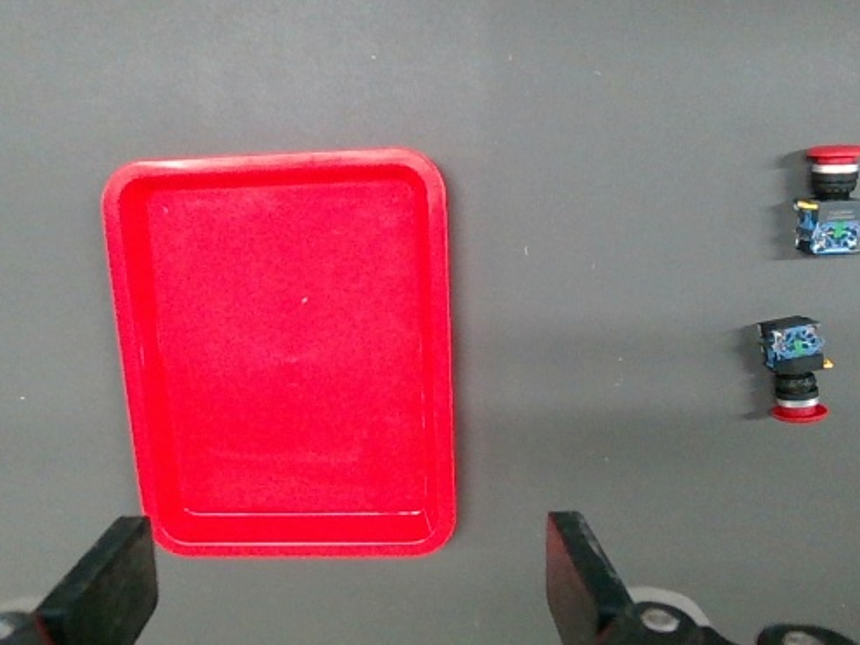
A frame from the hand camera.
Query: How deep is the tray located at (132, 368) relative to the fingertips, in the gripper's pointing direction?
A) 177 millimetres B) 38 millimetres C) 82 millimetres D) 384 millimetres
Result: D
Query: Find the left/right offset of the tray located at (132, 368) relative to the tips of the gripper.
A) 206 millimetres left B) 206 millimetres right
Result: A
